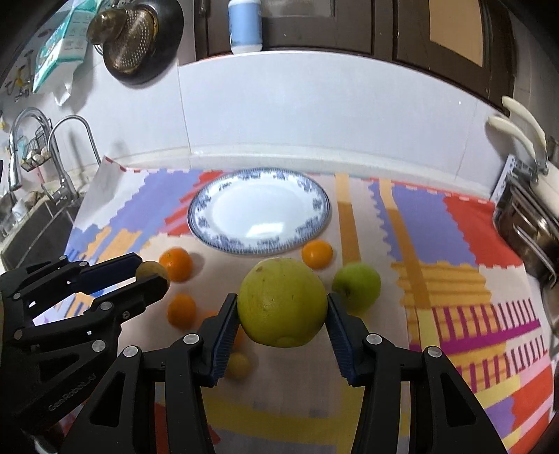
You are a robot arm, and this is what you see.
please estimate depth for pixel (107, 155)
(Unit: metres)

0.437 m

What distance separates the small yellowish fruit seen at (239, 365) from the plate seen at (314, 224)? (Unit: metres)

0.202 m

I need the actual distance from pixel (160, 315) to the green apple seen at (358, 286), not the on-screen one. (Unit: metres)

0.208 m

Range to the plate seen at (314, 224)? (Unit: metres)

0.290 m

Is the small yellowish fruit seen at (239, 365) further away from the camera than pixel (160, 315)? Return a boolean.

False

